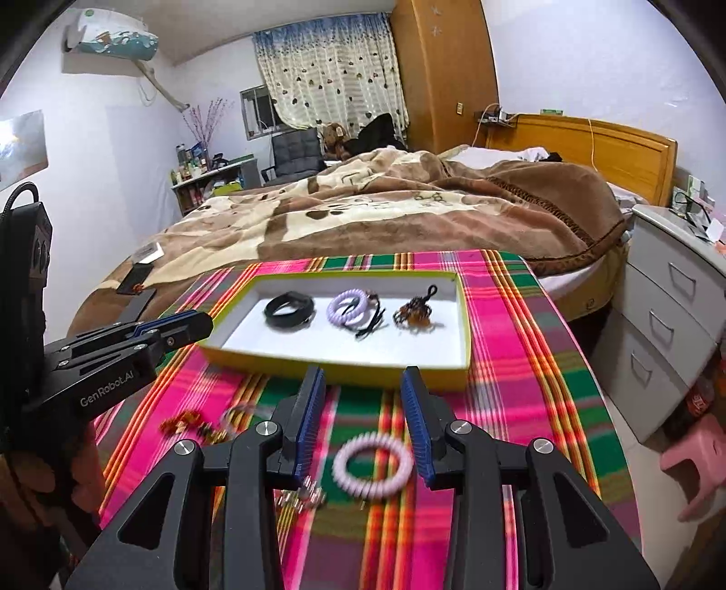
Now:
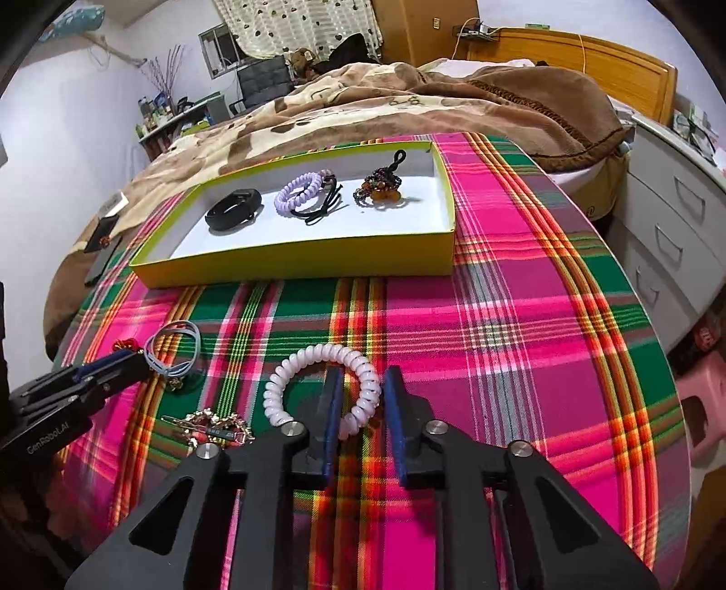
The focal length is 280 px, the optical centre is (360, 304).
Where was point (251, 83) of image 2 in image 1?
[283, 151]
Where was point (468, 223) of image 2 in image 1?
[479, 349]
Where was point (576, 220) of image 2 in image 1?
[564, 340]
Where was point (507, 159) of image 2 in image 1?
[515, 280]
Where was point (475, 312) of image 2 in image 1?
[477, 419]
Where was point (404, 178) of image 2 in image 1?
[433, 305]
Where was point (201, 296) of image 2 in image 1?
[267, 384]
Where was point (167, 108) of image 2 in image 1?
[202, 160]
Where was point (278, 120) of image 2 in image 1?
[311, 203]
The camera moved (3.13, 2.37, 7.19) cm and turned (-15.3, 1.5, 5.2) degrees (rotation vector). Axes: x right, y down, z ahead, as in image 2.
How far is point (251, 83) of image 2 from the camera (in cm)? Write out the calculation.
Same point in image 1: (283, 151)
Lens distortion: too large to triangulate
Depth ≈ 169.4 cm
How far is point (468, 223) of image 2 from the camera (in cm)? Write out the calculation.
Same point in image 1: (479, 349)
Lens distortion: too large to triangulate
Depth ≈ 19.0 cm
